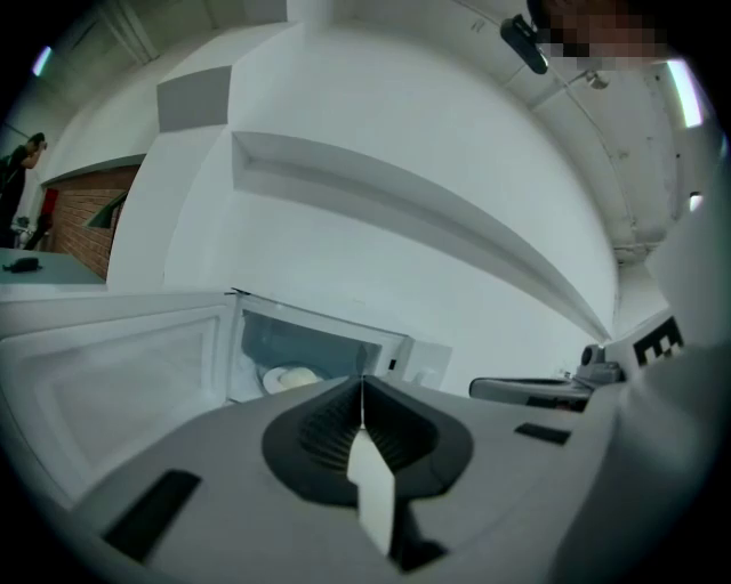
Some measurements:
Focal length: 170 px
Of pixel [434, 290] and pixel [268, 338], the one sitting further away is pixel [434, 290].
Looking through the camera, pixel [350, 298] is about 0.583 m away.
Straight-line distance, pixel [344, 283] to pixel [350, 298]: 0.054 m.
